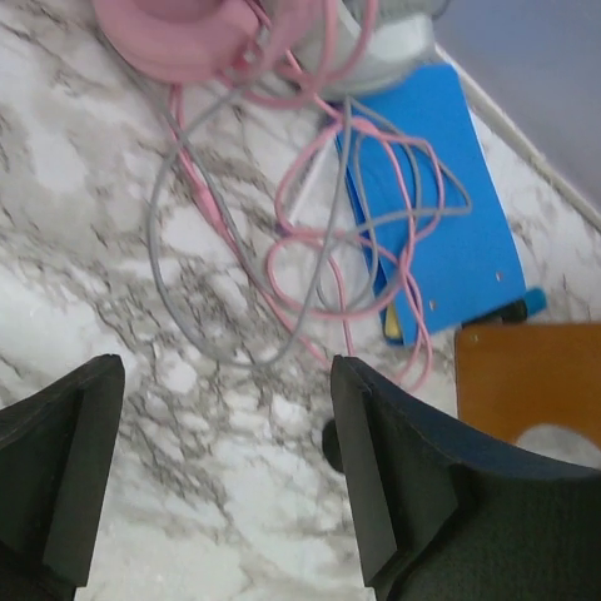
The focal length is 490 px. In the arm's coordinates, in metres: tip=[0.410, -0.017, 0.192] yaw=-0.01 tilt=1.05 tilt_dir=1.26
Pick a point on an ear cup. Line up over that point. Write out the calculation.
Ear cup: at (177, 40)
Where the gripper would land: (107, 361)
Offset right in the picture ≈ 0.020 m
Offset up in the picture ≈ 0.183 m
Picture right, in the arm's axes = (cos(yaw), sin(yaw)) = (cos(-0.01), sin(-0.01)) = (1.000, -0.010)
Picture up, in the arm's axes = (-sin(yaw), cos(yaw)) = (0.010, 1.000)
Move = offset right · picture right + offset up · picture up = 0.020 · (1.000, -0.010) + 0.183 · (0.010, 1.000) = (0.022, 0.183) m
Goal = tip + move = (0.410, -0.017) + (0.022, 0.183) = (0.432, 0.166) m
Distance to move = √(0.022² + 0.183²) = 0.184 m
Already lined up (within 0.02 m)? 0.184 ≥ 0.02, so no
